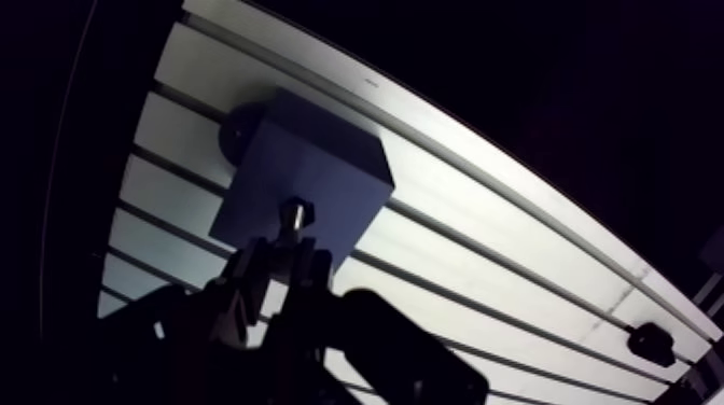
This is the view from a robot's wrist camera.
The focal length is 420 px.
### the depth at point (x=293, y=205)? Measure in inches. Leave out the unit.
8.0

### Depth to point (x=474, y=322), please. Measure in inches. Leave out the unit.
14.3

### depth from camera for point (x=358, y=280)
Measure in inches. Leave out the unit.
12.9

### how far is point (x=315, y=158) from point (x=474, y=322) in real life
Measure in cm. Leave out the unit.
24.4

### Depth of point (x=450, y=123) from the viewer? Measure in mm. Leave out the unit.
265

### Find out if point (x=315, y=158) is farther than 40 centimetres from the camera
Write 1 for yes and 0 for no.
0

